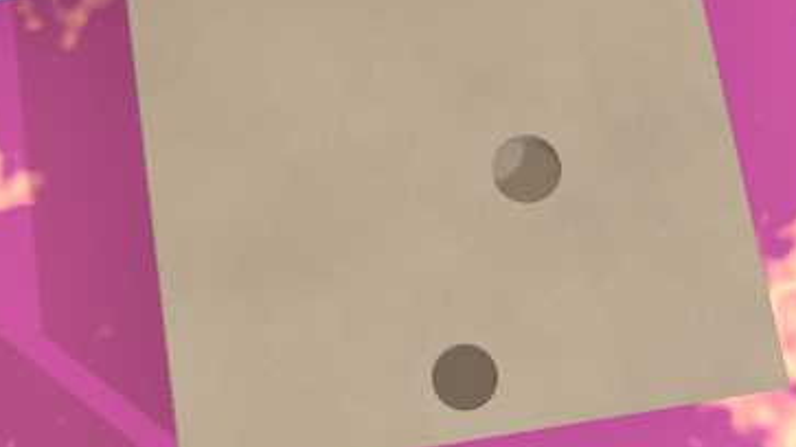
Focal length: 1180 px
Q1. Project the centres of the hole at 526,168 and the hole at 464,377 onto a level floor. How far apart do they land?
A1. 4.2 cm

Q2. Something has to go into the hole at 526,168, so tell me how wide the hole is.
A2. 1.4 cm

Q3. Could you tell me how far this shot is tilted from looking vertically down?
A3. 8 degrees

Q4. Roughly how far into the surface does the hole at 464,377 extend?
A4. 2.3 cm

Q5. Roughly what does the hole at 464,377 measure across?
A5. 1.3 cm

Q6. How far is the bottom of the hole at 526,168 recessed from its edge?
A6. 0.7 cm

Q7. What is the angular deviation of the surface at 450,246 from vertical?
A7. 90 degrees

